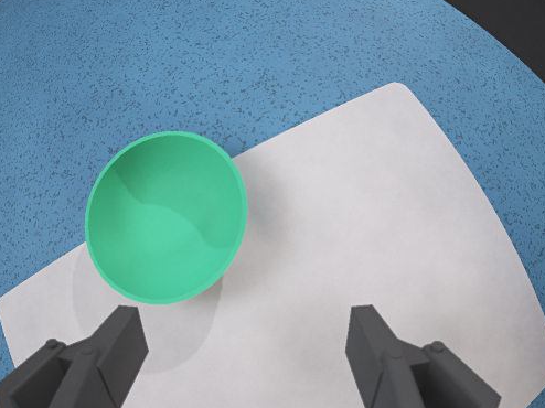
Along the gripper's pointing direction, the bowl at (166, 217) lies ahead of the fingertips by 0.089 metres.
The point at (396, 259) is located 0.114 metres from the end effector's fingertips.
The camera's distance to the point at (401, 122) comes out to 0.206 metres.
The up/down move of the end effector in its own frame that lines it up with the bowl is 0.023 metres up.
Relative to where the jaws point in the wrist view, the point at (401, 122) is 0.087 metres up.
